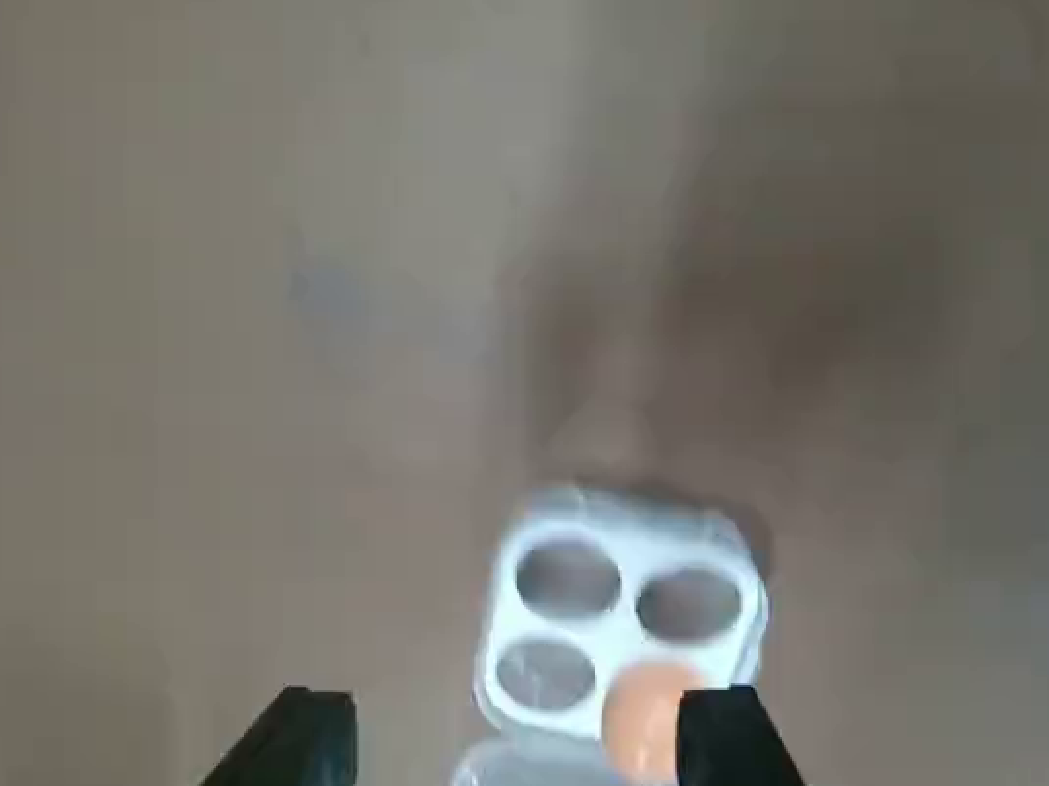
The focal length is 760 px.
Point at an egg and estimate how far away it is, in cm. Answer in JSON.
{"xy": [644, 701], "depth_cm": 28.4}
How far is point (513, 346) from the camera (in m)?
0.279
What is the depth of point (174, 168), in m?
0.264
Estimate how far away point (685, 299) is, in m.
0.268
